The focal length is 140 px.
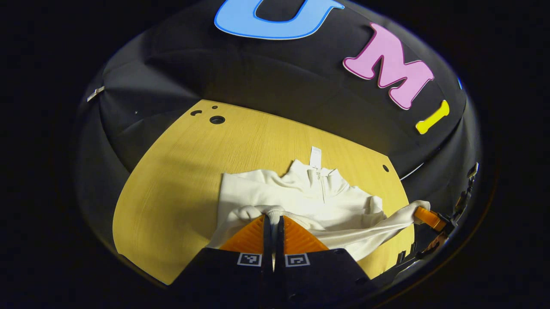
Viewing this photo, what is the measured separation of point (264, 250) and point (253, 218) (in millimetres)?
66

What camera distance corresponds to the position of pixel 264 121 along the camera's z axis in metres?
0.502

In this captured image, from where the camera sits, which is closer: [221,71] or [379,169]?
[221,71]

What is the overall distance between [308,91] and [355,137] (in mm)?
335

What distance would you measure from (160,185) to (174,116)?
320 millimetres

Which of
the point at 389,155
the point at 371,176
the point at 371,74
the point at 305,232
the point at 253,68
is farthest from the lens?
the point at 389,155

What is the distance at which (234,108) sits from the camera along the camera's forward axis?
51.4 cm

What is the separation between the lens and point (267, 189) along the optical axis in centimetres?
30.8

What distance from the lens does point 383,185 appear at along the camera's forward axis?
18.17 inches

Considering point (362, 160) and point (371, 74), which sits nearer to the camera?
point (371, 74)

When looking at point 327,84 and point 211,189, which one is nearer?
point 211,189

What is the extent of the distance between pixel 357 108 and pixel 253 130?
377 millimetres

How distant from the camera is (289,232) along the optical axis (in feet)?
0.332

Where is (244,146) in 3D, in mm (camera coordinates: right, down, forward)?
(-87, -37, 397)

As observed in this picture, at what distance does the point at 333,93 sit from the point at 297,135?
8.50 inches

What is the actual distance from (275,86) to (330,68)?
0.609ft

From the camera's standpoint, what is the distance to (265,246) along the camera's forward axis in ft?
0.263

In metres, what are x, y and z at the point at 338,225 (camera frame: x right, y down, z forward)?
(0.168, 0.201, 0.293)

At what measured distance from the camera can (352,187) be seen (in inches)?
15.23

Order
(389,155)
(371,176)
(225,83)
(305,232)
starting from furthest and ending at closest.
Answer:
1. (389,155)
2. (371,176)
3. (225,83)
4. (305,232)

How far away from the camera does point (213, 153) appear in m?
0.349

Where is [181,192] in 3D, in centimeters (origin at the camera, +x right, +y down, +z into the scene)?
(-21.0, 9.0, 25.1)

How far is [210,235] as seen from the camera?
0.211 meters
